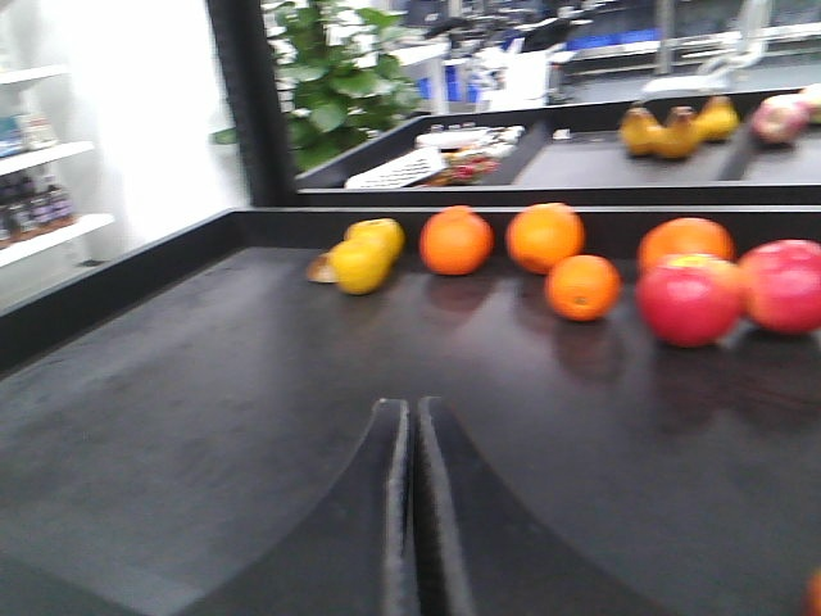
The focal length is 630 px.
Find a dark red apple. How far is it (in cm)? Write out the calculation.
Pixel: (779, 270)
Edges: (779, 240), (779, 333)
Size in the image = 333 − 240 = 93 px
Actual size ≈ 9.1 cm
Distance = focal length × actual size / size in the image = 630 × 9.1 / 93 = 61.6 cm
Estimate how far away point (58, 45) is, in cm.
264.3
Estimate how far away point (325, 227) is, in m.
1.083
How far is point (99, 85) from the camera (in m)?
2.627
